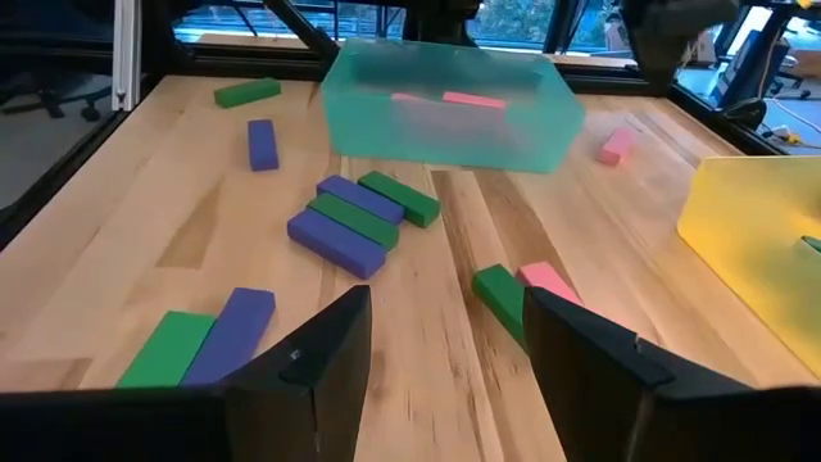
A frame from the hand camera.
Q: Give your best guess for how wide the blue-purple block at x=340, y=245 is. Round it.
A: About 3 cm, judging by the image.
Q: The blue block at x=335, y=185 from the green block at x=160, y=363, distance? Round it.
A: I get 19 cm.
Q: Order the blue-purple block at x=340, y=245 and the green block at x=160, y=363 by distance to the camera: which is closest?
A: I'd say the green block.
